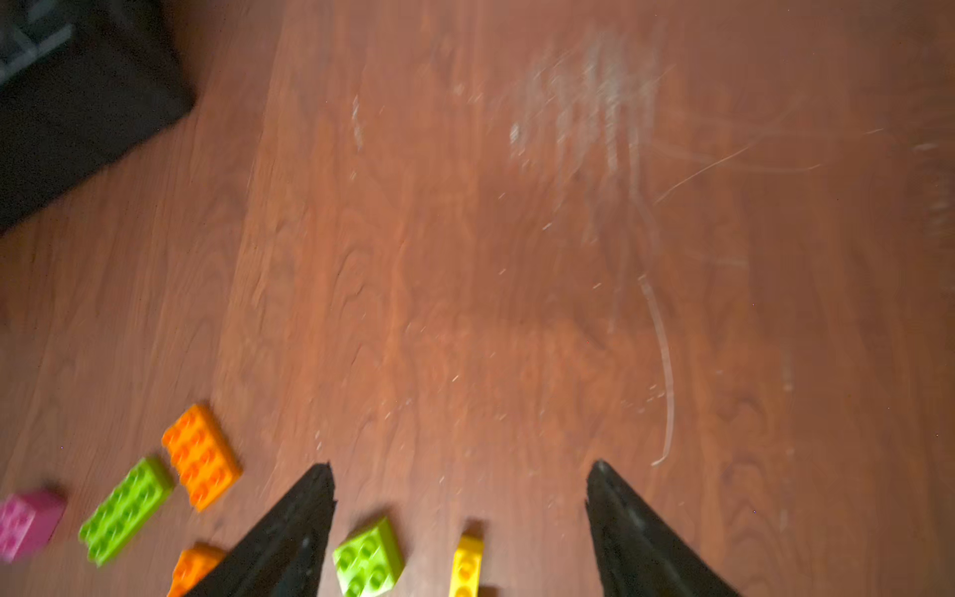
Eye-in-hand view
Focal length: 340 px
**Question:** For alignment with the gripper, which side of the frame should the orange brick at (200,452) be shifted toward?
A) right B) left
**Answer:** A

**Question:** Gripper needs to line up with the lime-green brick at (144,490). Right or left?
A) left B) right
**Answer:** A

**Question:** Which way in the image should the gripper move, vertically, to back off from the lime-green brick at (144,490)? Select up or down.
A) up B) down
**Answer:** A

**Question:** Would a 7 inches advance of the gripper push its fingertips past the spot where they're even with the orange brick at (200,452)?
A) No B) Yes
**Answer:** B

